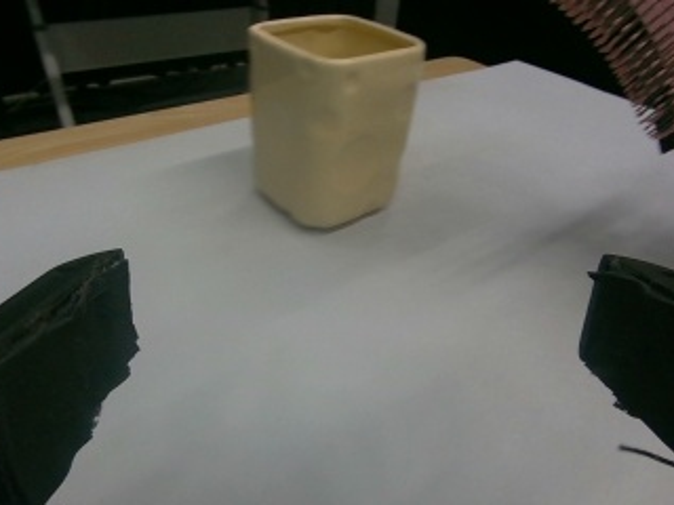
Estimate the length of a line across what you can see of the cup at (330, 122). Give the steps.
True span ≈ 9.8 cm
Edge pixels: (253, 125), (410, 119)
Span in the image = √((410 - 253)² + (125 - 119)²) = 157 px
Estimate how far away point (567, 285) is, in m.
0.278
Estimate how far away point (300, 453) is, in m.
0.187
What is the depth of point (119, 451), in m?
0.183
